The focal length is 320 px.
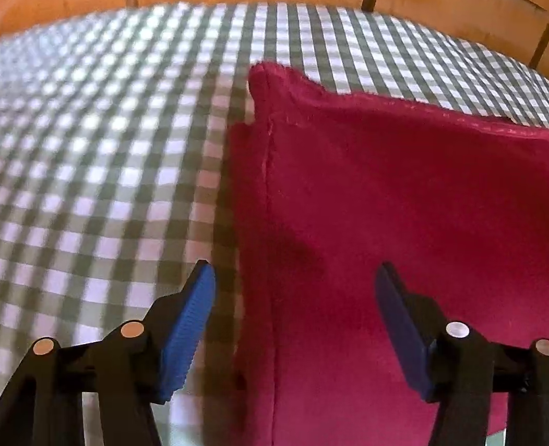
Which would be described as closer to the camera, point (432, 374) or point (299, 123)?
point (432, 374)

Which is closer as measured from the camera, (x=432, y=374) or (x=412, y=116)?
(x=432, y=374)

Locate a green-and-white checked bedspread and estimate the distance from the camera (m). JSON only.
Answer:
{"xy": [34, 178], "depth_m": 0.195}

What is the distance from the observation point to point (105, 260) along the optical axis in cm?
17.1

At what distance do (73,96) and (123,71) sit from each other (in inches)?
2.32

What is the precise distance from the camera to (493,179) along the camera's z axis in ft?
0.644

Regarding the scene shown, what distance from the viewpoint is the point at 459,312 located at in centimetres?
14.1

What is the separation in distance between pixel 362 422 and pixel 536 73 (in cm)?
60.1

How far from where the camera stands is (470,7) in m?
0.372

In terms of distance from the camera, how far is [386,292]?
0.333ft

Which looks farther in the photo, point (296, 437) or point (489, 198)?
point (489, 198)

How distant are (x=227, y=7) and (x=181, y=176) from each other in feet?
1.022

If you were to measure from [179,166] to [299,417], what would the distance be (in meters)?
0.172

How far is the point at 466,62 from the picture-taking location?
0.360 metres

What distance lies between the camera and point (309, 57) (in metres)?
0.312

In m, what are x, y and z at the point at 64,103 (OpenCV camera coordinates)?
(-0.205, -0.108, 0.244)

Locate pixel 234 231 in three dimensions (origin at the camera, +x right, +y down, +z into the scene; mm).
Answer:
(-24, 5, 191)

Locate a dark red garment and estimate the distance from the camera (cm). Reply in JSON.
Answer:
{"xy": [426, 215], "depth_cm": 17.3}

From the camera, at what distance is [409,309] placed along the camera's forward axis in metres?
0.085
